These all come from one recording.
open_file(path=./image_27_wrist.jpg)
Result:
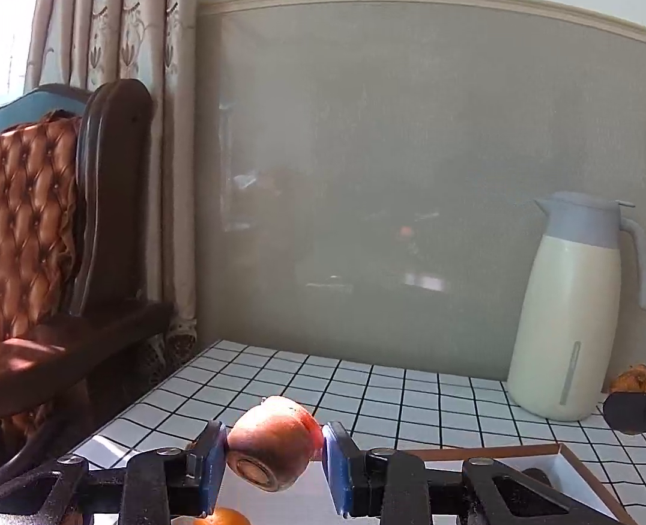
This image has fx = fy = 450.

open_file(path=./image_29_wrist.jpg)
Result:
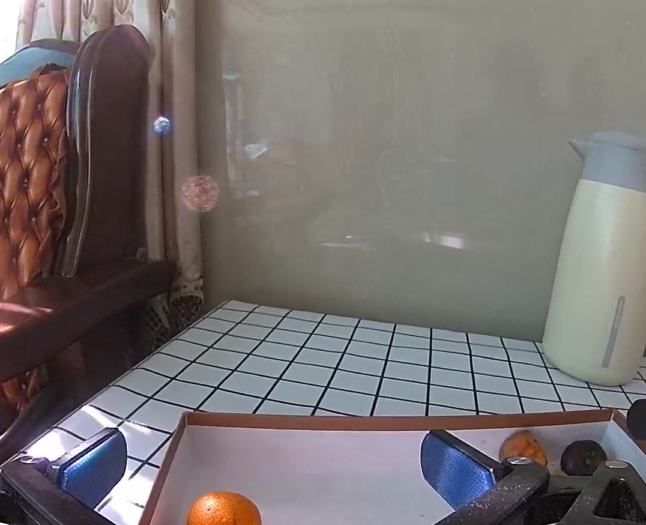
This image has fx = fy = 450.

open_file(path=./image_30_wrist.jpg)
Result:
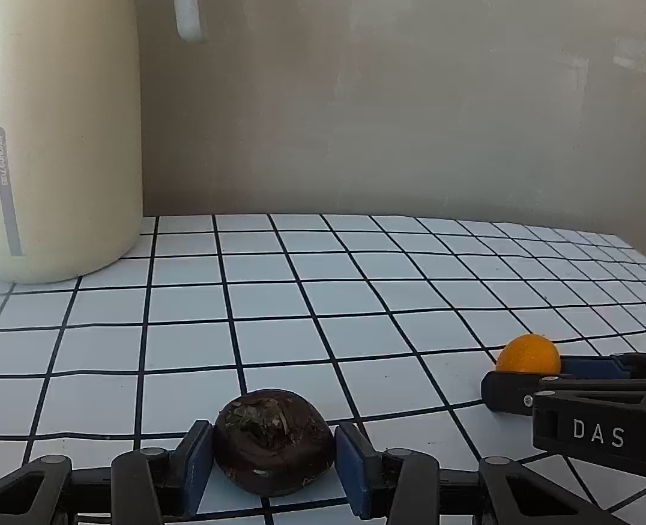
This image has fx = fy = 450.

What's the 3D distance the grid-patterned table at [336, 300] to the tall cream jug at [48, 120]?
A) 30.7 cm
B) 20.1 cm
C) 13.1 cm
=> B
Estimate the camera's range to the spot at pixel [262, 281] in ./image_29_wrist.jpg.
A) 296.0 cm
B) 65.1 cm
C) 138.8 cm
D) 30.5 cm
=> B
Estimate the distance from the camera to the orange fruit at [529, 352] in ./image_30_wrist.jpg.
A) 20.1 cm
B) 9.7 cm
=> A
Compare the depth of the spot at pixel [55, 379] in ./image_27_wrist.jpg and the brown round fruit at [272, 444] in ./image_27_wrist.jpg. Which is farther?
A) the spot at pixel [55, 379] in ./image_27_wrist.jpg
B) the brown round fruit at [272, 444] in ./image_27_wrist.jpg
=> A
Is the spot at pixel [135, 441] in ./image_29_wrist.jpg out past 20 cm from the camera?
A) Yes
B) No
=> A
